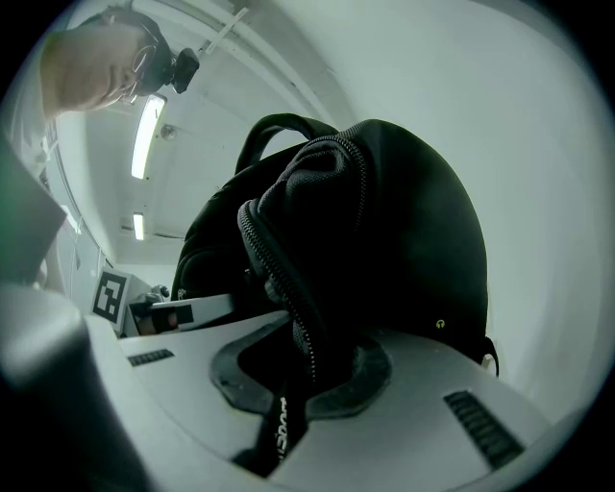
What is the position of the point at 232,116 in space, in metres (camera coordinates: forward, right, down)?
(1.439, -1.021, -1.698)

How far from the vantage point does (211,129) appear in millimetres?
1492

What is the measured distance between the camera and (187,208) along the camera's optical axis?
8.964ft

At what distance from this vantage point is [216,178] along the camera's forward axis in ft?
7.671

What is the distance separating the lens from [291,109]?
1574 mm

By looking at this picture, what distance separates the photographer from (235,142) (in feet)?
6.022

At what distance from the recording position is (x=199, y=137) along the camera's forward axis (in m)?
1.522

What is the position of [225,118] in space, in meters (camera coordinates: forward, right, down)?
(1.431, -1.116, -1.680)

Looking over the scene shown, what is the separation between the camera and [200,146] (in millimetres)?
1648

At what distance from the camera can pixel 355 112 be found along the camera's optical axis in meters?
1.274

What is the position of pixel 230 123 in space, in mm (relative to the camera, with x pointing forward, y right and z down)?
(1521, -1080, -1660)

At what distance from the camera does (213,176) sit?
227.2cm
